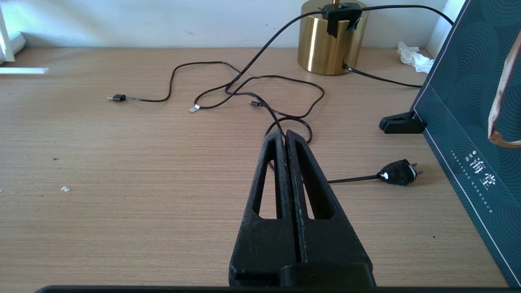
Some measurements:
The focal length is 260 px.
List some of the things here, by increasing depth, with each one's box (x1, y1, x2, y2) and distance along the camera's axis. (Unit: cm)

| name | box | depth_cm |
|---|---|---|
| dark teal paper bag | [412, 0, 521, 287] | 31.5 |
| black power plug | [377, 159, 422, 186] | 34.2 |
| black plastic clip | [379, 111, 427, 134] | 39.7 |
| black plastic clip | [322, 2, 363, 38] | 42.2 |
| gold metal lamp base | [298, 0, 368, 75] | 48.0 |
| crumpled white tissue | [397, 42, 434, 73] | 52.6 |

